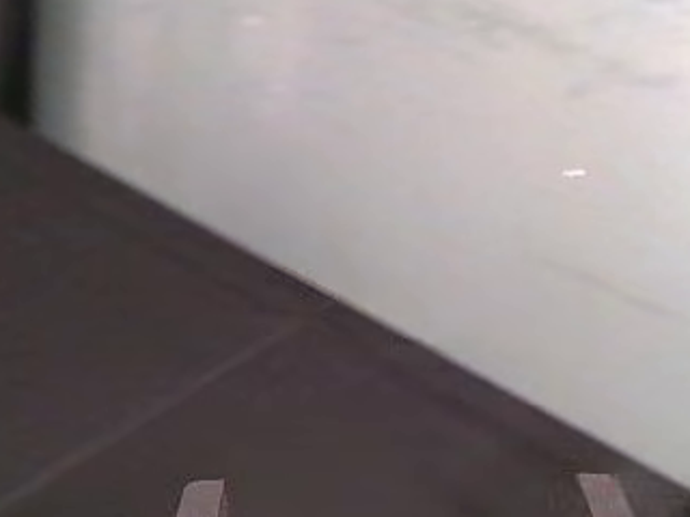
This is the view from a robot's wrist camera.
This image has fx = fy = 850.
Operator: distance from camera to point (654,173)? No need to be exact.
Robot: Its depth is about 0.68 meters.
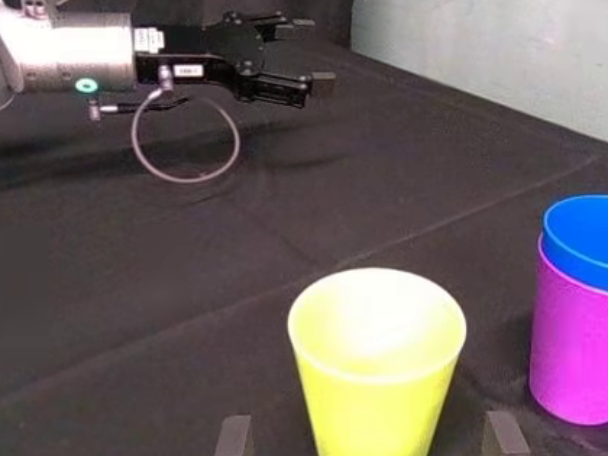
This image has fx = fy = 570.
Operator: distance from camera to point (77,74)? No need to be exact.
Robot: Its depth is about 0.42 meters.
